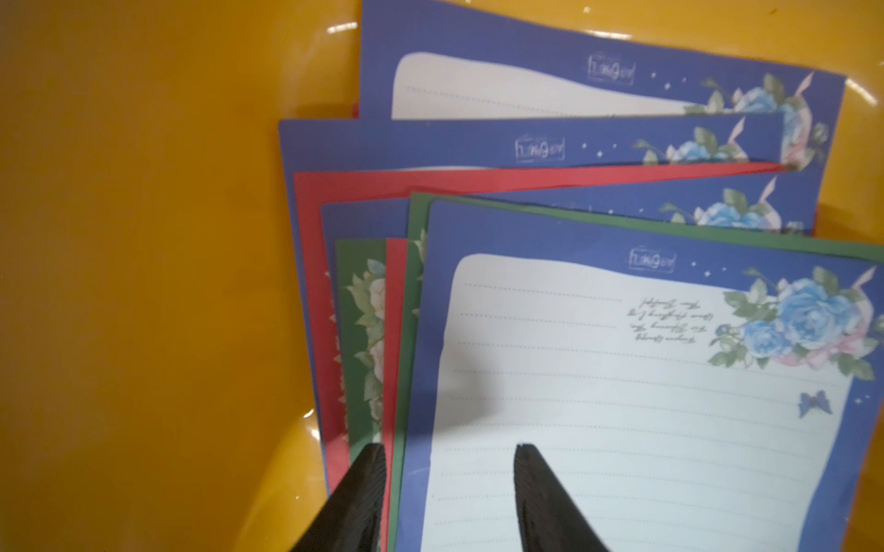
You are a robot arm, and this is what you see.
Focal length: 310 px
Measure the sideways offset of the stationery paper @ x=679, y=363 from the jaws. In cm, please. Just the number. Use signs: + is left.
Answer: -8.3
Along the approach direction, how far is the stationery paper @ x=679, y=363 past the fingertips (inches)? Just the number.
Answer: 0.9
